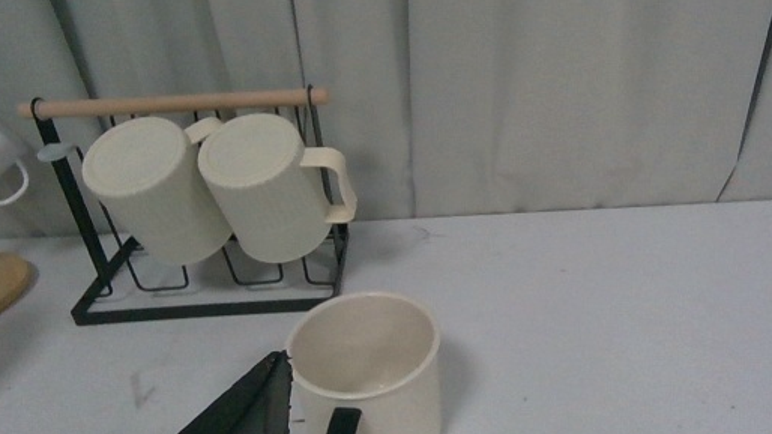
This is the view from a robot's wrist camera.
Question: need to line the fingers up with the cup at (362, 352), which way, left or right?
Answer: From what I can see, left.

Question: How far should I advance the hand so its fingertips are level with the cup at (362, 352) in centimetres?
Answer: 24.7 cm forward.

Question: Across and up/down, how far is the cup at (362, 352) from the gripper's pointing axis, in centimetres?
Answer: It's 8.0 cm left and 22.6 cm down.

